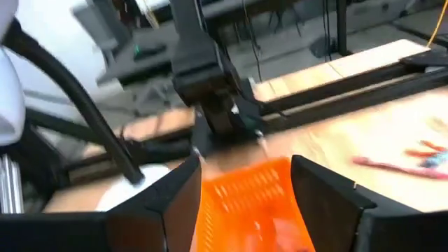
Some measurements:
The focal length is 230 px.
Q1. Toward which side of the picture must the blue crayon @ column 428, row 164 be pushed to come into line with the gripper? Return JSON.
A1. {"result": "left"}

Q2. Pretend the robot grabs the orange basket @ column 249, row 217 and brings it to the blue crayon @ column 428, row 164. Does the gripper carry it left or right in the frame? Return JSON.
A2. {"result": "right"}

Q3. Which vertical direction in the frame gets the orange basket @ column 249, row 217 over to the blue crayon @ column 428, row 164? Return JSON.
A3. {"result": "up"}

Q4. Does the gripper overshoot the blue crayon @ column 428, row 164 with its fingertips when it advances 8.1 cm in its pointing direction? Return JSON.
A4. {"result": false}

